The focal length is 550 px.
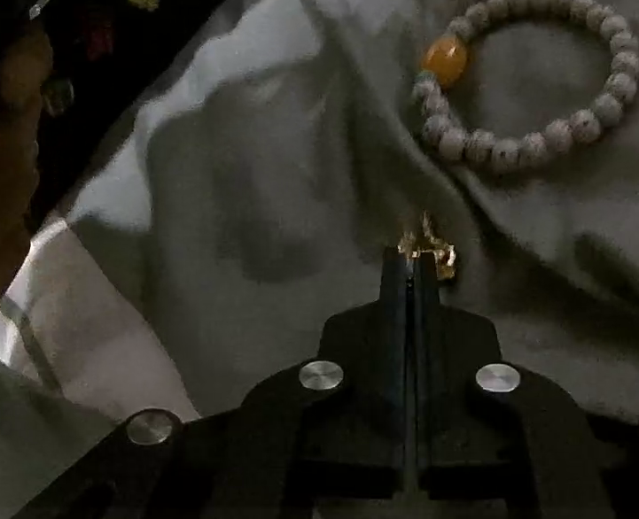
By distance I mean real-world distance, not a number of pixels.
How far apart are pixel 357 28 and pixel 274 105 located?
39mm

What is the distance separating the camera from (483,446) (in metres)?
0.074

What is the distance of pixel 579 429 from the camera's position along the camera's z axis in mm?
69

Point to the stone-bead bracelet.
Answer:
(533, 89)

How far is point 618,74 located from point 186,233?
0.441 ft

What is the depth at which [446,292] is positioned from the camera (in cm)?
13.2

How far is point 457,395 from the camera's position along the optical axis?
0.274ft

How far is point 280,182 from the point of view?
16.6 cm

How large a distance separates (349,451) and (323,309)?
0.070 m

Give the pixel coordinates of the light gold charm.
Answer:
(432, 245)

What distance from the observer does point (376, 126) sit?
0.516 ft

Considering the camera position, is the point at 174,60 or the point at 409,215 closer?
the point at 409,215

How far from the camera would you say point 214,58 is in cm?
20.4

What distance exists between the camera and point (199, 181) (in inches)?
7.02

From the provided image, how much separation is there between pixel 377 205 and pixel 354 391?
0.074 meters

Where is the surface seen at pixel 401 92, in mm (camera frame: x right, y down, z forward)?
(24, -50, 158)

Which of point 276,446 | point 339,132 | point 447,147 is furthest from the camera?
point 339,132

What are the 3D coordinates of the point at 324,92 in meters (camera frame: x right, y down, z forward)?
(0.001, -0.054, 0.172)

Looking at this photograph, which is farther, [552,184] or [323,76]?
[323,76]
